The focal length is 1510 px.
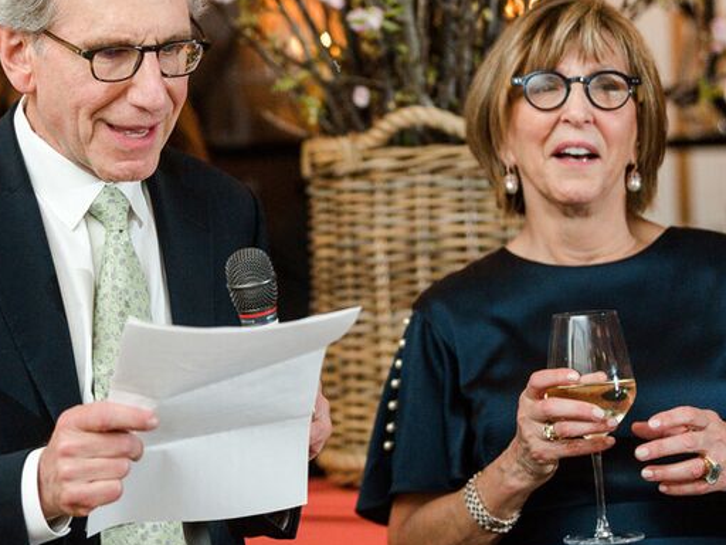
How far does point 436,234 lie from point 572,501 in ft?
2.66

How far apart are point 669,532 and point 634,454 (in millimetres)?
119

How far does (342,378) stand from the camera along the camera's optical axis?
2940 millimetres

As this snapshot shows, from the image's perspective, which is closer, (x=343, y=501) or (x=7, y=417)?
(x=7, y=417)

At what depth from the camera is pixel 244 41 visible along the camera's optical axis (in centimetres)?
313

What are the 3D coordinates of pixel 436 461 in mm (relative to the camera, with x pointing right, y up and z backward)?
(107, -279, -2236)

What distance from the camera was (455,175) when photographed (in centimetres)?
283

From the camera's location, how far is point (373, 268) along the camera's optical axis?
9.46 feet

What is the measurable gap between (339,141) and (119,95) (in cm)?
128

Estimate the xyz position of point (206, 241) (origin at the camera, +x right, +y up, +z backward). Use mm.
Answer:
(-189, 37, -1813)

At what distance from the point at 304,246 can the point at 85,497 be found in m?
2.33

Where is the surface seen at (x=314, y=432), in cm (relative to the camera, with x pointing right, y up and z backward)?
(-6, -18, -171)

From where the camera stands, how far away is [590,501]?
2.14m

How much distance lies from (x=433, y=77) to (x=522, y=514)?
1062 mm

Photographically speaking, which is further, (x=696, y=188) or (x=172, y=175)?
(x=696, y=188)

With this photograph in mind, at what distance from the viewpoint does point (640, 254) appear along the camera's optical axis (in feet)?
7.46

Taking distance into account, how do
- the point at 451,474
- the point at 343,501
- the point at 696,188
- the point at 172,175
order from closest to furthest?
the point at 172,175 → the point at 451,474 → the point at 343,501 → the point at 696,188

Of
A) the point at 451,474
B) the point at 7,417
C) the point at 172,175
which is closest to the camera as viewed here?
the point at 7,417

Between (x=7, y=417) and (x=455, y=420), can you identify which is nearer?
(x=7, y=417)

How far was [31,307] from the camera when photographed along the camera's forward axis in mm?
1621

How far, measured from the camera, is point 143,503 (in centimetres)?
153

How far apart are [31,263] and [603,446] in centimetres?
75

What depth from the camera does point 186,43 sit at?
1.64 m
